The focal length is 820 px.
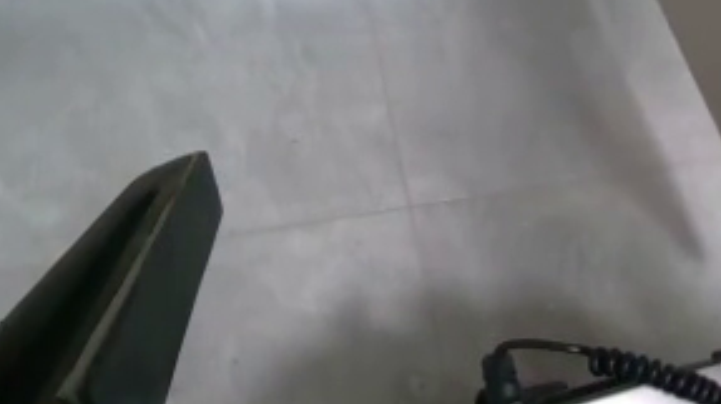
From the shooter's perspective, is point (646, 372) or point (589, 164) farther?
point (589, 164)

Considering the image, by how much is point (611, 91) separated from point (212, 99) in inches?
16.73

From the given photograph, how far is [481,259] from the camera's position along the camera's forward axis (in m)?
0.81

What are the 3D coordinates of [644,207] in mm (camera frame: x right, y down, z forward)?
(303, 5, 852)

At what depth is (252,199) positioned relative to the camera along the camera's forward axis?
797mm

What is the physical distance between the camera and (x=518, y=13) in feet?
2.92

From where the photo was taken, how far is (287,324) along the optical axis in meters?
0.77

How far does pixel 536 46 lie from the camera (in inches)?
34.82

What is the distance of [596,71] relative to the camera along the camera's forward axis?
0.89 metres

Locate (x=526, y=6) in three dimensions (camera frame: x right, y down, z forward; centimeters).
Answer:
(18.2, -21.7, 89.5)

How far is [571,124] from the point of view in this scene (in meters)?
0.86

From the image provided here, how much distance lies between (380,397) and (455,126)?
28.4 centimetres

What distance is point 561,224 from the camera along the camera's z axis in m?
0.83

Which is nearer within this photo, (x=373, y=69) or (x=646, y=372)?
(x=646, y=372)

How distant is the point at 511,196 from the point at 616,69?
204 millimetres

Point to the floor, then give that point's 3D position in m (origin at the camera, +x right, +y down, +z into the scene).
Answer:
(418, 76), at (0.060, -0.131, 0.854)

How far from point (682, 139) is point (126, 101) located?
58.1 cm
